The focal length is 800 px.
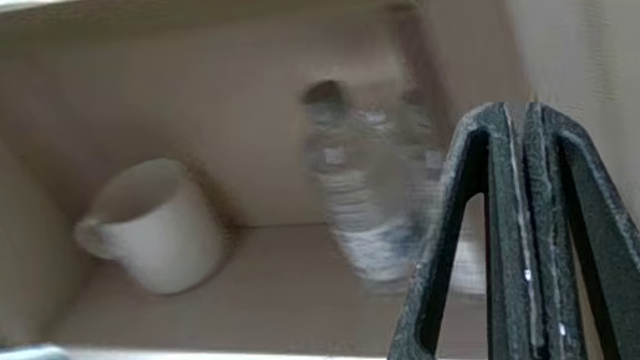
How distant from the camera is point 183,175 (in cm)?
79.0

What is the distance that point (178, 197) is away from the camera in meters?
0.774

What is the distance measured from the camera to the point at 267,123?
2.528ft

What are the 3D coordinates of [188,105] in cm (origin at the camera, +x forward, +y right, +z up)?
(78.1, -12.0, 7.1)

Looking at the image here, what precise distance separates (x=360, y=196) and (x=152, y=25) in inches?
9.61

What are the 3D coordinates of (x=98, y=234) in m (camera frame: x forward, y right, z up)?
(0.801, -0.203, -0.050)

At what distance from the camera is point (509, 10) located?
0.645 meters

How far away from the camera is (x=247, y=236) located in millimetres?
846

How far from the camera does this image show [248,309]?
2.446 ft

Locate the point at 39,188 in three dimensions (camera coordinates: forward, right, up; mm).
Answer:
(819, -263, -7)

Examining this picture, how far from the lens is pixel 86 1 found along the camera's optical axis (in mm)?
470

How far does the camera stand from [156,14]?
46.1 centimetres

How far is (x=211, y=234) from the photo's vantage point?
31.99 inches
